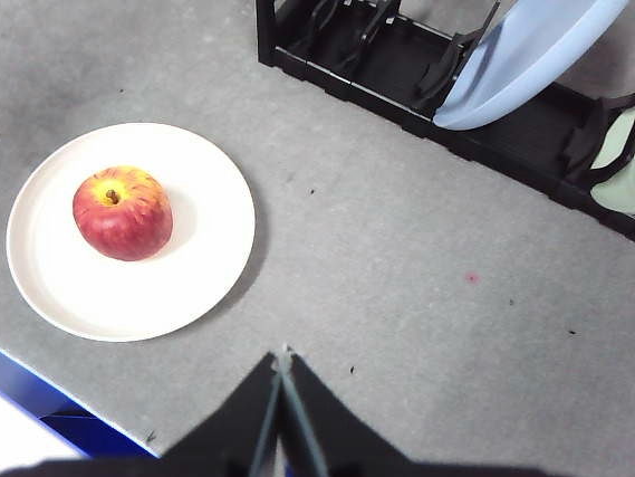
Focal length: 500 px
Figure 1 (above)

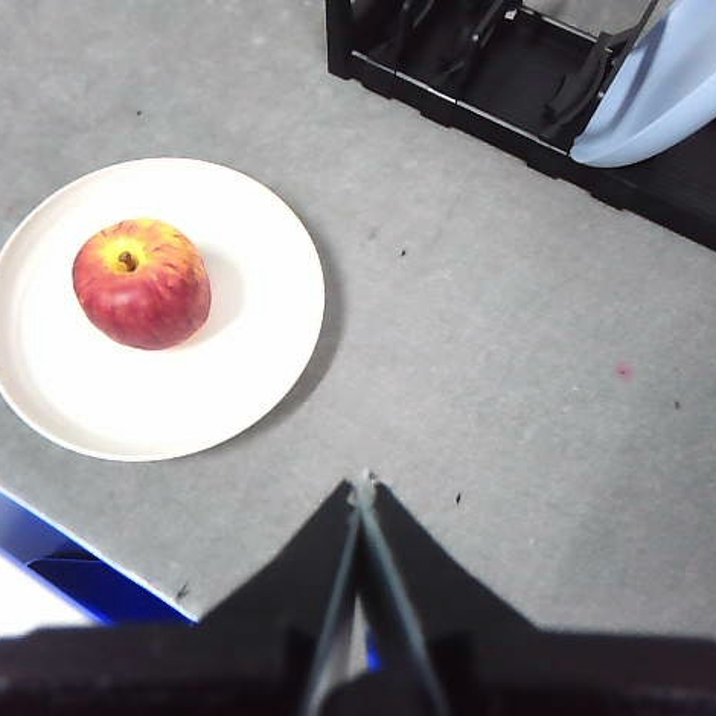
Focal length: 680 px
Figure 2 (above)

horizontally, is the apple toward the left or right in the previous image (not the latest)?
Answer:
left
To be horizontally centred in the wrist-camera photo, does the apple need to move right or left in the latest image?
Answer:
right
